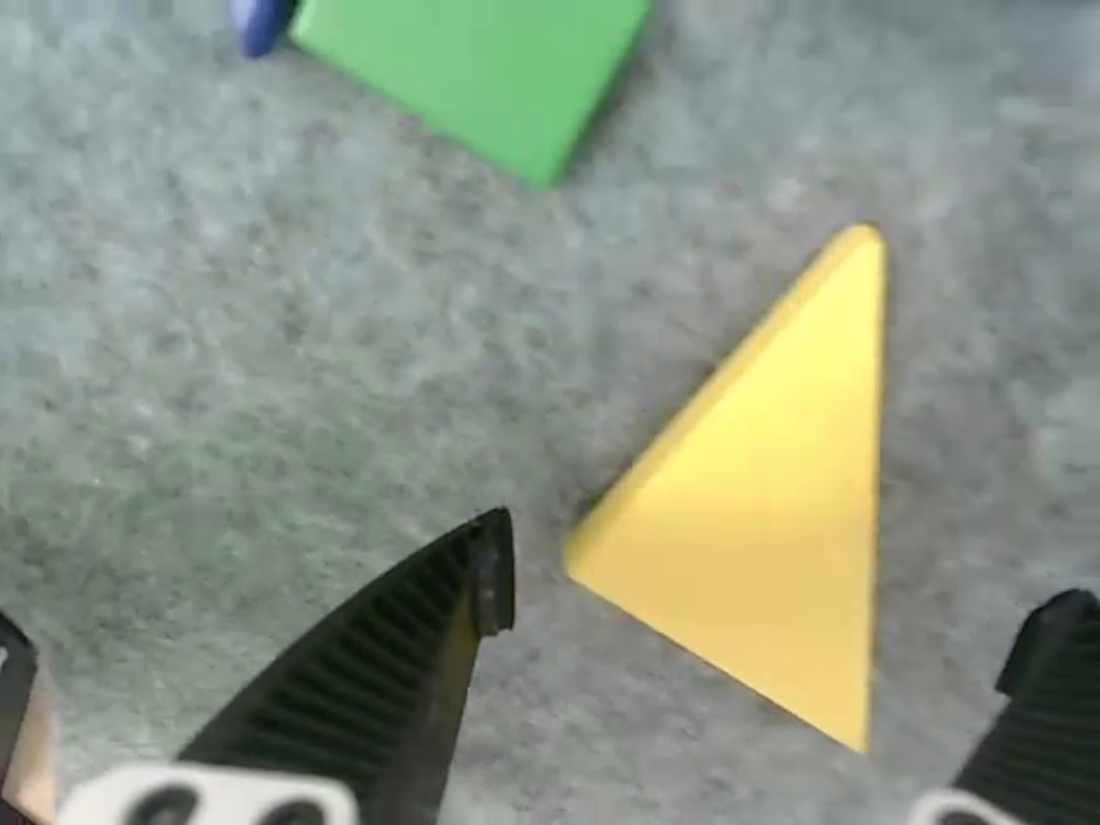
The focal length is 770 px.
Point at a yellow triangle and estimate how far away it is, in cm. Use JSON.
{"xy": [731, 540], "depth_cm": 12.6}
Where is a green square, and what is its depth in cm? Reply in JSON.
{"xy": [509, 76], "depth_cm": 9.7}
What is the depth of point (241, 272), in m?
0.117
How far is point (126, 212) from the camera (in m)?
0.113
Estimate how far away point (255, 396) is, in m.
0.126
